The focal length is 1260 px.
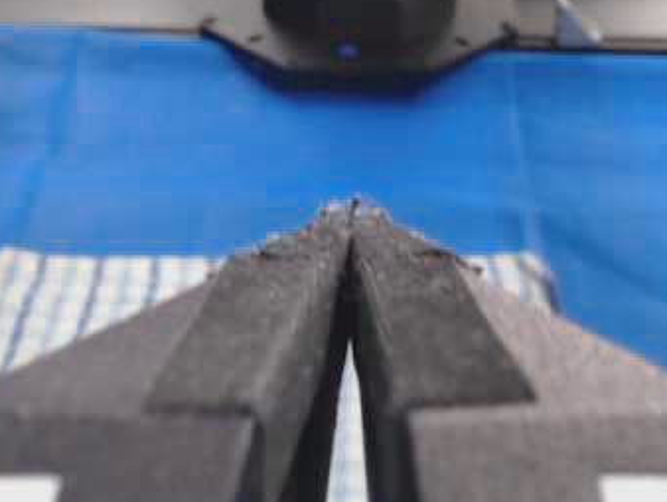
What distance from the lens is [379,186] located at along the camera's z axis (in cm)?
72.5

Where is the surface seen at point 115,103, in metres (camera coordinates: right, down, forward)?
(-0.140, -0.095, 0.805)

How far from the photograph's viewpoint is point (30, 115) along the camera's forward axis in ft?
2.597

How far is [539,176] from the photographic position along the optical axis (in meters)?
0.736

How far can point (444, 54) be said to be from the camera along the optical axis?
2.750 feet

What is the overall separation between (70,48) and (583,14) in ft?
1.243

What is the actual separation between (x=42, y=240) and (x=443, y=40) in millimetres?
324

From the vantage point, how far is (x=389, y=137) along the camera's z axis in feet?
2.541

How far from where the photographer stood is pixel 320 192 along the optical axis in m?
0.717

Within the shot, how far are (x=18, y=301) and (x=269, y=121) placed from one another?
2.208ft

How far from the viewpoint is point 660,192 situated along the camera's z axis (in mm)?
723

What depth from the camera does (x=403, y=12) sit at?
2.764 ft

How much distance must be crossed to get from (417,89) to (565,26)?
13.9 cm

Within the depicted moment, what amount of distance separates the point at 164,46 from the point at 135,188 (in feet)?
0.603

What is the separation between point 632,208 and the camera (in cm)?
70.9

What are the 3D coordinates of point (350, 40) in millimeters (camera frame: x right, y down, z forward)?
(11, -143, 848)

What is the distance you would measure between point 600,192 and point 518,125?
0.296 feet

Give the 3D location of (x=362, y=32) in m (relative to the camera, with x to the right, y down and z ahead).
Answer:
(0.019, -0.147, 0.844)
